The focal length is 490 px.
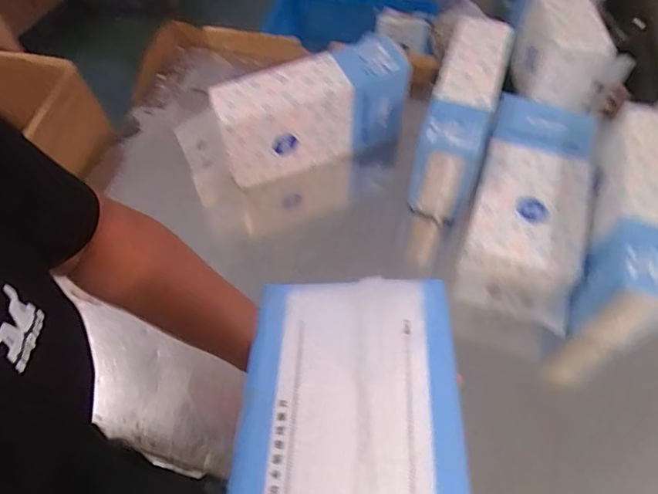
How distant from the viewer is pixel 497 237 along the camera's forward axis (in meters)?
0.702

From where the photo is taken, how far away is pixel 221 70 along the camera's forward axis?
1.014 m

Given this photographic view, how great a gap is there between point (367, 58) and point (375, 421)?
0.716 m

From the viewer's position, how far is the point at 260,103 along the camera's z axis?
749 mm

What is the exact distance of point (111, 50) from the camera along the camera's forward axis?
1.997 meters

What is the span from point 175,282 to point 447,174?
1.456 feet

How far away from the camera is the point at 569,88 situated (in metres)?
0.823

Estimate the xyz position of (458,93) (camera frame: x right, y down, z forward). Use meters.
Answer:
(0.201, -0.239, 0.756)

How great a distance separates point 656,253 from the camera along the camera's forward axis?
1.986ft

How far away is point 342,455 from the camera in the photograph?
17.6cm

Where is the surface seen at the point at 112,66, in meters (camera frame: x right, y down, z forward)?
(-0.887, -0.737, 1.998)

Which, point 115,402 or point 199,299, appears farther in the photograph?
point 115,402

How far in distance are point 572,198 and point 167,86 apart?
2.548ft

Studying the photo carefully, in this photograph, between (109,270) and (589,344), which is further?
(589,344)

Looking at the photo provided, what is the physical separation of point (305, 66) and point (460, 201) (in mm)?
327

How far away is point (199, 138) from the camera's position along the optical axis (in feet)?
2.500

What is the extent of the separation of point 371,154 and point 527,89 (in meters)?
0.302

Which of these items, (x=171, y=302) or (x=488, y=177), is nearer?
(x=171, y=302)

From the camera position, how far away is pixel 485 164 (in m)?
0.768

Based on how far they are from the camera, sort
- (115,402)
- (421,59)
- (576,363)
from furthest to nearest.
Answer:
1. (421,59)
2. (576,363)
3. (115,402)

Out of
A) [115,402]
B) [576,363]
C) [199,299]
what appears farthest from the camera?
[576,363]

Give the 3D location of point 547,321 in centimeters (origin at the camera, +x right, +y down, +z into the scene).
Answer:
(29.4, 10.0, 65.7)

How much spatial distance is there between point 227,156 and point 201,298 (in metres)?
0.409
